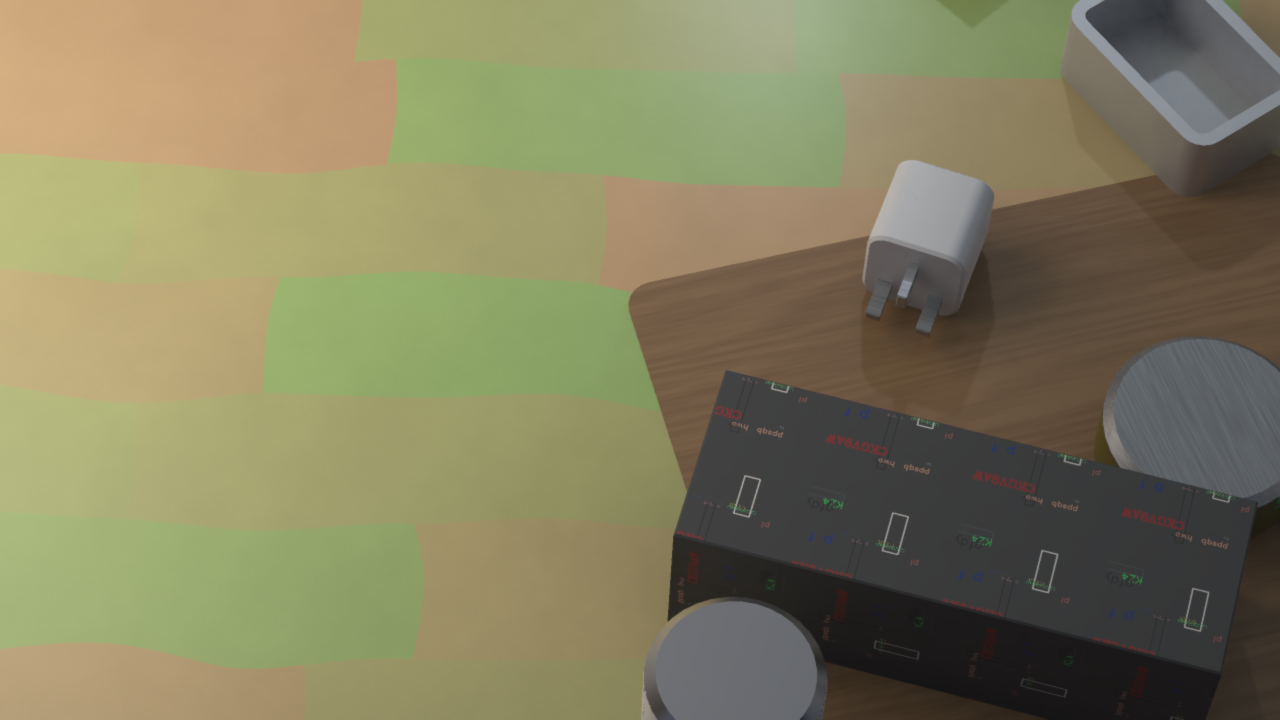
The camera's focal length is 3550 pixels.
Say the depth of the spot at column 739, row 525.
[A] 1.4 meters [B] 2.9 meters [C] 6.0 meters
[A] 1.4 meters
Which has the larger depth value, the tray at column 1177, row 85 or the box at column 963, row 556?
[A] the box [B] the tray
[B] the tray
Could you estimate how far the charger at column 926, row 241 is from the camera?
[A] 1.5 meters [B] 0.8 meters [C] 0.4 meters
[A] 1.5 meters
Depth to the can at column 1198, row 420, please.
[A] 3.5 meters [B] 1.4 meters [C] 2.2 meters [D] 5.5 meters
[B] 1.4 meters
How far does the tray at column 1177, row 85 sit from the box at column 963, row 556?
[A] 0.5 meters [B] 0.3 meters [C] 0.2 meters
[B] 0.3 meters
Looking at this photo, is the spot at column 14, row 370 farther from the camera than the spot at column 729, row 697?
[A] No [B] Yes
[B] Yes
